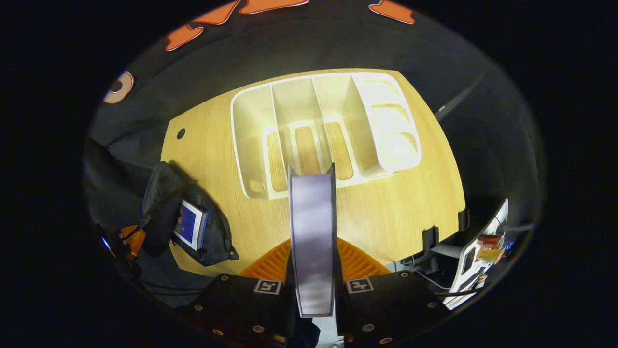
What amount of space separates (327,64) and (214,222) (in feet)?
2.292

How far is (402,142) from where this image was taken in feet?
0.817

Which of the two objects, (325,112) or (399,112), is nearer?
(399,112)

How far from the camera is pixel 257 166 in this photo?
34.8cm

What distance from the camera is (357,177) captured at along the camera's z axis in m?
0.380

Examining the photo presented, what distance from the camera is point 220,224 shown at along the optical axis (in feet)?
1.251

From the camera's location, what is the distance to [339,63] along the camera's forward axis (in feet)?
1.344

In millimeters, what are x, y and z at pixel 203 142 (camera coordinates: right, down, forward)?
(-383, -146, 451)

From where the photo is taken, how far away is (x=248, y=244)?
38.5 cm

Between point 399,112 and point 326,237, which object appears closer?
point 326,237

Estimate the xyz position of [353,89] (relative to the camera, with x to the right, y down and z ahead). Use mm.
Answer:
(89, -206, 263)

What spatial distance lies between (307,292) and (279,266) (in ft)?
0.140

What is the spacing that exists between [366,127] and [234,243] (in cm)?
48.4

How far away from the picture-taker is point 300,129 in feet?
1.363

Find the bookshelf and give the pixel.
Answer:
(322, 130)

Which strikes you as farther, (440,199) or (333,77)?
(440,199)

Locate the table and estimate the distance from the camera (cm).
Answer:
(386, 212), 36.1 cm

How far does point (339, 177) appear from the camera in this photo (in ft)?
1.269

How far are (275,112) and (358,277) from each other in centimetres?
29.4
